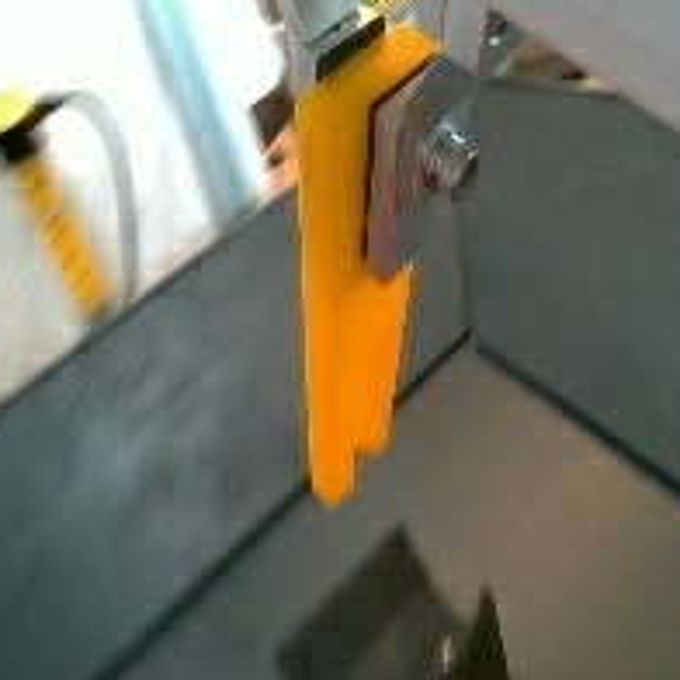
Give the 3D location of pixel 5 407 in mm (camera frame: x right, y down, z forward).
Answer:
(-308, 47, 491)

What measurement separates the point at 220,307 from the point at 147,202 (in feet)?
0.494

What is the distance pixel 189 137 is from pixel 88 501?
1.023ft

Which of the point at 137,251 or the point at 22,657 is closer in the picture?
the point at 22,657

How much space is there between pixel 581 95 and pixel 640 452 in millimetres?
253

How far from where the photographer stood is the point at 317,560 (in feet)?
1.535

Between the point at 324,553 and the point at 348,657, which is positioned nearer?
the point at 348,657

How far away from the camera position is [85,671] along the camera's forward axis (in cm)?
45.6

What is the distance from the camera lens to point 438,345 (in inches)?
22.70

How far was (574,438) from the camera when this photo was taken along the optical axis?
1.509ft

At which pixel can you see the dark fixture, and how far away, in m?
[386,653], 0.390 m

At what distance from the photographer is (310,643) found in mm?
387

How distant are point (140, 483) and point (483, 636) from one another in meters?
0.320

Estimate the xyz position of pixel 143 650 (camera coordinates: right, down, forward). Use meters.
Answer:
(-0.170, 0.202, 0.468)

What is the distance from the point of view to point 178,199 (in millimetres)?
624

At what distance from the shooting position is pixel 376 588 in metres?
0.404

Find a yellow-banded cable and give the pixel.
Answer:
[43,189]

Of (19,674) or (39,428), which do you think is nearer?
(19,674)

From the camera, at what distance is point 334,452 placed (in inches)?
8.03
